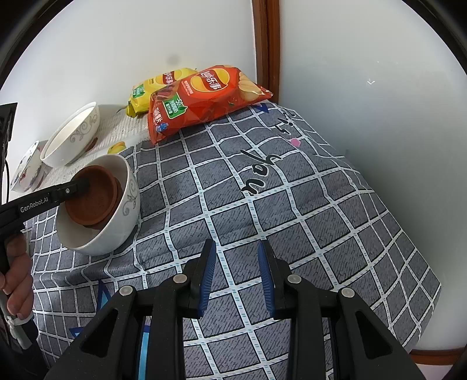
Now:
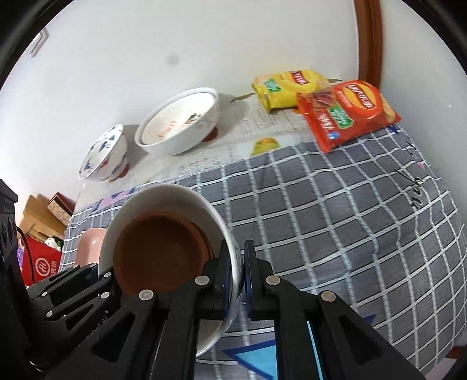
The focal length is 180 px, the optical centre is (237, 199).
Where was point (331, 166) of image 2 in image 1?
[158, 159]
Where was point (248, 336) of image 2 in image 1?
[79, 318]
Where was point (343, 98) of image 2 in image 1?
[187, 87]
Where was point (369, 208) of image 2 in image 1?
[183, 198]
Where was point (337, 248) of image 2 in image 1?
[133, 241]
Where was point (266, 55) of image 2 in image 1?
[149, 61]
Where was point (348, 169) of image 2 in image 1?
[176, 159]
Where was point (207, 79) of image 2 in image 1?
[100, 93]
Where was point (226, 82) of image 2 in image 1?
[114, 93]
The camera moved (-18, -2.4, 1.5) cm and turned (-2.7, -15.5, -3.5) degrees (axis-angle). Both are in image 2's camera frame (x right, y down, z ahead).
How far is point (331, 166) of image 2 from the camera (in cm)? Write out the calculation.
Same point in image 1: (158, 159)
Lens distortion: too large to triangulate
Estimated depth ≈ 23.8 cm
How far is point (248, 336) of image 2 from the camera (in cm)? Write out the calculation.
Same point in image 1: (79, 318)
Lens distortion: too large to triangulate
Estimated depth ≈ 16.1 cm
